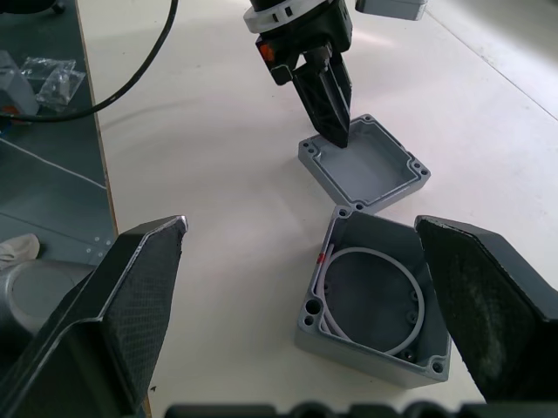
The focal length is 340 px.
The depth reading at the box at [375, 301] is 20.7 cm.
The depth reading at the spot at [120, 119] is 30.3 cm.
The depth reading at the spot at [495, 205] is 25.7 cm.
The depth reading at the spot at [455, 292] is 8.1 cm.
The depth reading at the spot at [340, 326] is 20.0 cm.
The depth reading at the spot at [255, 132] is 29.4 cm.
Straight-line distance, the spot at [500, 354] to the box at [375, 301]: 14.5 cm.
